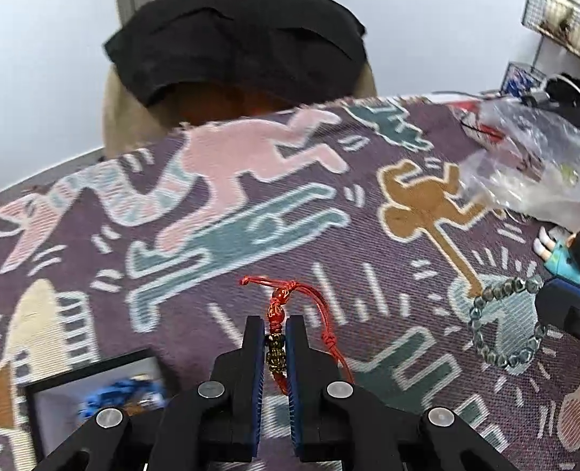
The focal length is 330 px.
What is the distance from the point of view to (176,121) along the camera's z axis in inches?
20.87

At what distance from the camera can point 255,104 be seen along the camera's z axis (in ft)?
2.001

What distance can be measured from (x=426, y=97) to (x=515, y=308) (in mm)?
425

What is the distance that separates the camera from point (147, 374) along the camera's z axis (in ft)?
0.631

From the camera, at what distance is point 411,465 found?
6.2cm

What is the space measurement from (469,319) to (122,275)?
1.047 ft

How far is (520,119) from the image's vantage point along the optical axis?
1.175 feet

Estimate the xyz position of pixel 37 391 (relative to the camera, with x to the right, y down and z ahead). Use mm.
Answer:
(-168, 105, 154)

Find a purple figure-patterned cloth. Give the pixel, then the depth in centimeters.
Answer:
(216,216), 32.6 centimeters

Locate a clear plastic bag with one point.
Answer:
[548,168]

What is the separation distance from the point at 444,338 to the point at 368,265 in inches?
3.79

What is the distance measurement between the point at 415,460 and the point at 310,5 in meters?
0.664

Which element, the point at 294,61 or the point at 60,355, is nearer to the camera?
the point at 60,355

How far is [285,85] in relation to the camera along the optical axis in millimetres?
532

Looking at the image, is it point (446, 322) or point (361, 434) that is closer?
point (361, 434)

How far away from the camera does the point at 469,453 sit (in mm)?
50

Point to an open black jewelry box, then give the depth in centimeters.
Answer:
[93,398], 18.4 centimeters

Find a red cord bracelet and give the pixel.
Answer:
(277, 311)

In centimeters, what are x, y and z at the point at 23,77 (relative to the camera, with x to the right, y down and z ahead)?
(-117.9, -72.1, 99.0)

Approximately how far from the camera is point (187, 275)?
11.01 inches

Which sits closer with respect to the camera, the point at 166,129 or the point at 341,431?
the point at 341,431
